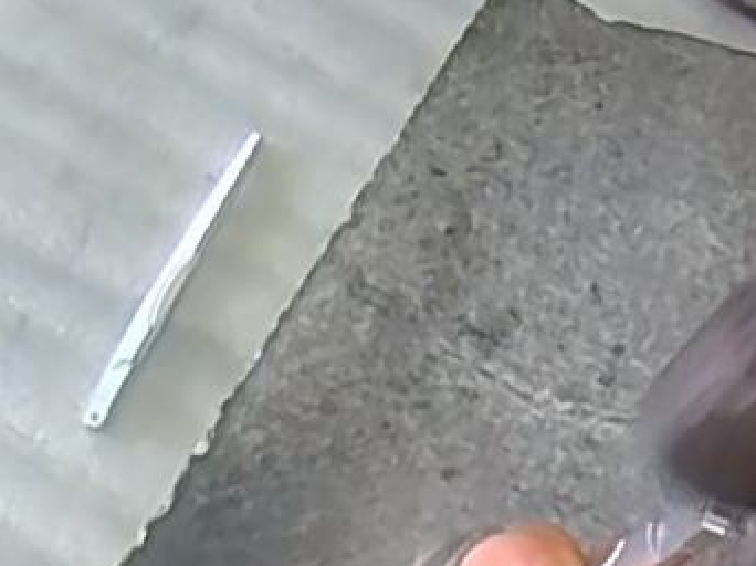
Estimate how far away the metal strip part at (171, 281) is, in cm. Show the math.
Opposite edges: (255, 132), (87, 427)
Physical span ~ 9.7 cm
Span in the image = sqrt((255 - 87)**2 + (427 - 132)**2) = 339 px
Focal length ~ 1280 px
Depth = focal length * physical span / span in the image = 1280 * 9.7 / 339 = 36.6 cm
